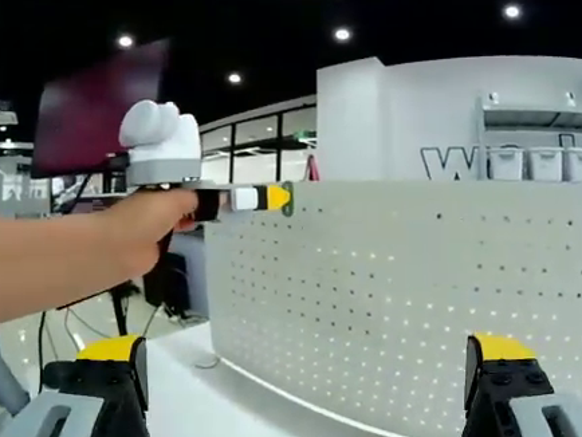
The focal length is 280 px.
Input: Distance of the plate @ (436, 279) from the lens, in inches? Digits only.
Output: 11.0
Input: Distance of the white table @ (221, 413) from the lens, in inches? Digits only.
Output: 14.8
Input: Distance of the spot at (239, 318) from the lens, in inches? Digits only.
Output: 19.4
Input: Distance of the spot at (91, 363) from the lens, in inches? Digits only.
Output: 2.8
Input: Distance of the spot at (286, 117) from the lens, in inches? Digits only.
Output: 161.1
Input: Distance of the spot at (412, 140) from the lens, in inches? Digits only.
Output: 99.4
